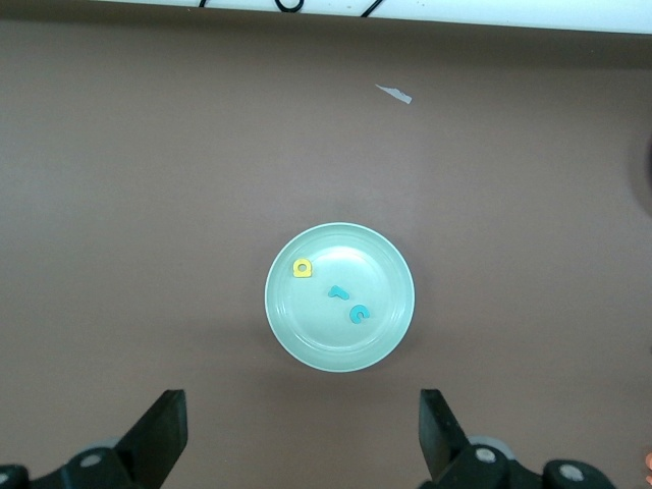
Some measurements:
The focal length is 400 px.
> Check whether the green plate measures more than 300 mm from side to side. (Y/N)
N
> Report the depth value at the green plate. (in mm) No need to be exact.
539 mm
